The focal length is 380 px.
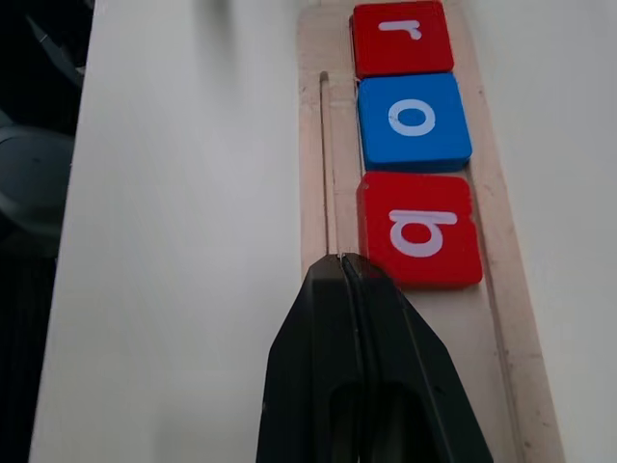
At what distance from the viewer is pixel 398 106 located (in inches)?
4.78

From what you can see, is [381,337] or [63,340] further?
[63,340]

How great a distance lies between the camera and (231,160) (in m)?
0.130

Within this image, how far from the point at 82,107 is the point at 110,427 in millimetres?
112

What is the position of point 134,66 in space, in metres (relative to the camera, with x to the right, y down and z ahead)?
(-0.066, -0.063, 0.145)

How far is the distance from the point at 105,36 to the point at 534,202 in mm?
170

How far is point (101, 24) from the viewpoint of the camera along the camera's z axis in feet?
0.498

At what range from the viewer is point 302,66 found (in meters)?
0.135

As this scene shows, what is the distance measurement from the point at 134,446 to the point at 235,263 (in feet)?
0.194

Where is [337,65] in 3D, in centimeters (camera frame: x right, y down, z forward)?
(1.2, -5.8, 13.3)

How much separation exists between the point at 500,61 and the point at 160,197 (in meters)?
0.130

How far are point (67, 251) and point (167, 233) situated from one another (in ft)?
0.113

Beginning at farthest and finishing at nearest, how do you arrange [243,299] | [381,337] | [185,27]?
[185,27]
[243,299]
[381,337]

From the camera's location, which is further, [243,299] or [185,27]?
[185,27]

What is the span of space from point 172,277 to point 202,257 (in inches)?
0.46

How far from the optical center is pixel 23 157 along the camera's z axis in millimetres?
283

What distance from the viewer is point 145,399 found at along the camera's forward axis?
0.362 feet

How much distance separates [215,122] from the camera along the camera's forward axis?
13.5 centimetres

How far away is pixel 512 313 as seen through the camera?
0.109 metres

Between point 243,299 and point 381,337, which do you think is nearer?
point 381,337

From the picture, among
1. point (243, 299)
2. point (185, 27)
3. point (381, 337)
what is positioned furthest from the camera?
point (185, 27)

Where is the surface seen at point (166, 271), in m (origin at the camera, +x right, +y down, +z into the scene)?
(-0.044, 0.013, 0.121)

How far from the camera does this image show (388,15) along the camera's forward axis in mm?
132
